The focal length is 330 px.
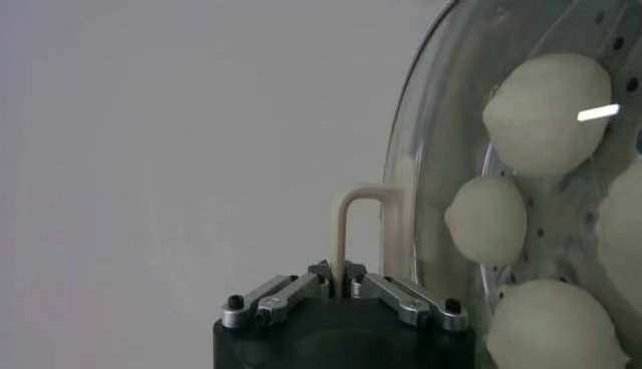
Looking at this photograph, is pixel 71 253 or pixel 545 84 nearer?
pixel 545 84

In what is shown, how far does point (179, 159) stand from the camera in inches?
20.15

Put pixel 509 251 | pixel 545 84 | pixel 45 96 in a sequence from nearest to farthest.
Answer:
pixel 545 84
pixel 509 251
pixel 45 96

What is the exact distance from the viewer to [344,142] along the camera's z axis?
526 millimetres

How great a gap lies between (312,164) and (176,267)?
26.7cm

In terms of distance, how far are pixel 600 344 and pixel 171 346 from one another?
539 millimetres

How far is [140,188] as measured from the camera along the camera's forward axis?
510 millimetres

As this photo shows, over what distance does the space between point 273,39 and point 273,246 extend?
0.33 metres

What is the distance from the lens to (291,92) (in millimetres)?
522

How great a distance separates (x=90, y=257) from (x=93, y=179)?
0.12 meters

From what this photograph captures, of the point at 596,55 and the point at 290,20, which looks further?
the point at 290,20

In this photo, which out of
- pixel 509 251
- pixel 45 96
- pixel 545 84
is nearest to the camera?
pixel 545 84

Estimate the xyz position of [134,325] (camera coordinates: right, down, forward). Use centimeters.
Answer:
(-29.2, 21.6, 50.8)

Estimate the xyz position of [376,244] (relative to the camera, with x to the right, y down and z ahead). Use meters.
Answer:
(0.087, 0.093, 0.530)

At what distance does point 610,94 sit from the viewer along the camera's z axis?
0.17 meters

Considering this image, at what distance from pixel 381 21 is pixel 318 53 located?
0.380 feet

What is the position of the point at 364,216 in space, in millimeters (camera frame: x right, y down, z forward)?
(67, 48, 529)

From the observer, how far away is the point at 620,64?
0.18m

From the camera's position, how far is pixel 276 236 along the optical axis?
52.0 centimetres

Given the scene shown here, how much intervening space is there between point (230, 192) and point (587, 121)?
17.69 inches

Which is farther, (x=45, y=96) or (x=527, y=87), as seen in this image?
(x=45, y=96)

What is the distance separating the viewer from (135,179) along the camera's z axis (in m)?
0.51

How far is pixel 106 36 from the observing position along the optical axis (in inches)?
19.99
